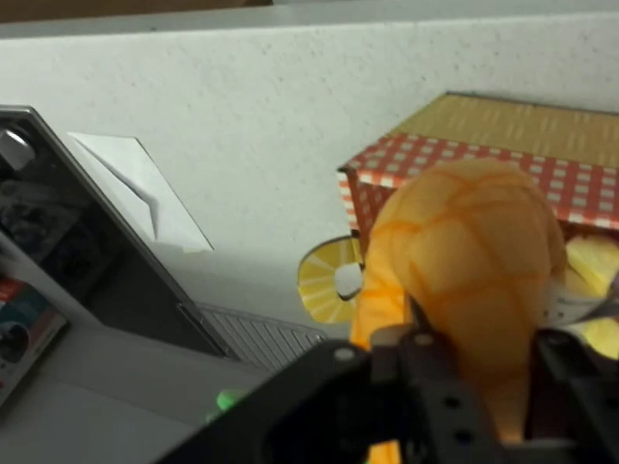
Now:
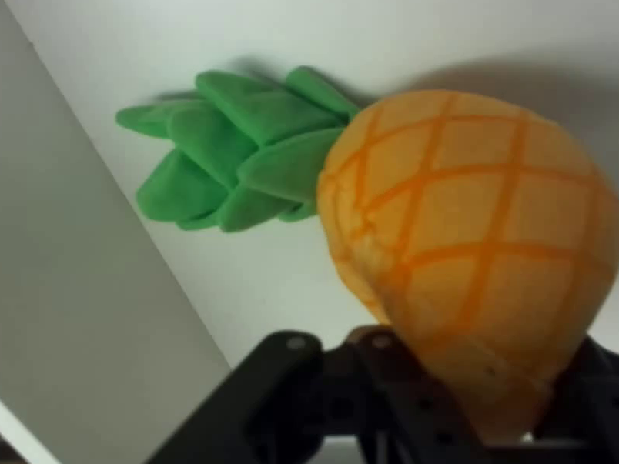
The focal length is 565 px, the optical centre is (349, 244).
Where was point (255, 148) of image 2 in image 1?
out of view
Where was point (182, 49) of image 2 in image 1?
out of view
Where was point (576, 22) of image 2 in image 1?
out of view
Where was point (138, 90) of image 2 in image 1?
out of view
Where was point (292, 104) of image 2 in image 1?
out of view
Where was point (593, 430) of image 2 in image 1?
on the gripper
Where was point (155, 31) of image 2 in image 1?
out of view
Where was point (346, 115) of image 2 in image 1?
out of view
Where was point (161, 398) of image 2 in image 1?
out of view
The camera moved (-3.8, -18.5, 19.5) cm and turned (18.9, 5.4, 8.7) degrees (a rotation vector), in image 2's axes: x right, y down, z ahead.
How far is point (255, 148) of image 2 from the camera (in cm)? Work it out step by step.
Same point in image 1: out of view, so can't triangulate
Depth ≈ 17.4 cm
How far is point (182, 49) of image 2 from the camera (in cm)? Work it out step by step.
Same point in image 1: out of view, so can't triangulate
Depth ≈ 18.5 cm
